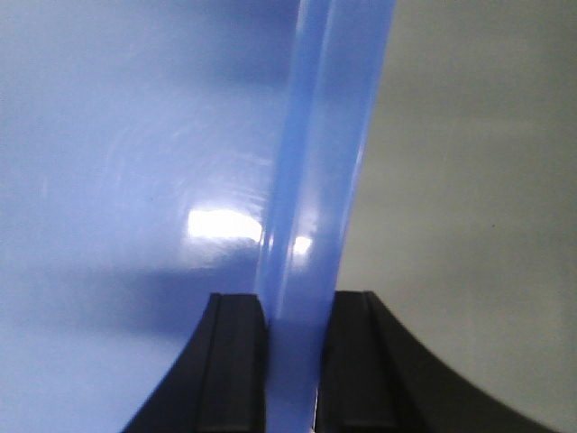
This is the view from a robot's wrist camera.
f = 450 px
Input: depth of the tray located at 135,180
Output: 15.8 cm
Input: Say whether the spot at pixel 129,345 is located less than 37 cm from the camera that shot this. Reply YES or NO.
Output: YES
Input: How far away from the viewer does the spot at pixel 378,336 sit?
Output: 8.9 cm
